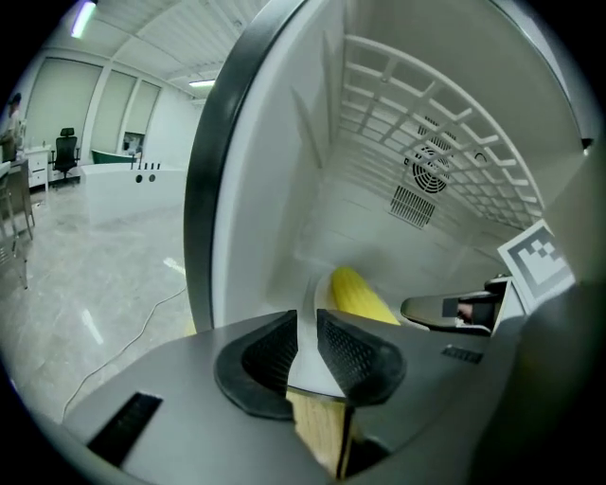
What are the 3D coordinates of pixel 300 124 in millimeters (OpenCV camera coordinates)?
(-2, -66, 67)

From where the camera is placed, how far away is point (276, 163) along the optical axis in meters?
0.07

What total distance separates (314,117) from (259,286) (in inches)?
5.41

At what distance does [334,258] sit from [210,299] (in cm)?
22.9

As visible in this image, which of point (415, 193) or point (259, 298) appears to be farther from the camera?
point (415, 193)

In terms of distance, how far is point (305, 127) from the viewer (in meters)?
0.07

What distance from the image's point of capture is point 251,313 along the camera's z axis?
131 mm

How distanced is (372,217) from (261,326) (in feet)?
0.77

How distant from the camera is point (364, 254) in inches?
10.15

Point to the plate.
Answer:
[305, 365]

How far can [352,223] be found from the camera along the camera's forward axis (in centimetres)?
24.4

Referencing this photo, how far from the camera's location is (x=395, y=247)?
244 millimetres

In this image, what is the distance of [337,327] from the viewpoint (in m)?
0.08

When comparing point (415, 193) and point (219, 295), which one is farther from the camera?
point (415, 193)

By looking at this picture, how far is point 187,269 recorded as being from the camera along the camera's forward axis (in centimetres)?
6.5

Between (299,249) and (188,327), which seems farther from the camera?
(299,249)

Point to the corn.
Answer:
[359, 295]

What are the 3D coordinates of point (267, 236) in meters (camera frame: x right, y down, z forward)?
(-0.025, -0.003, 0.094)

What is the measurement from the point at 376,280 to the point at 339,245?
0.357 ft
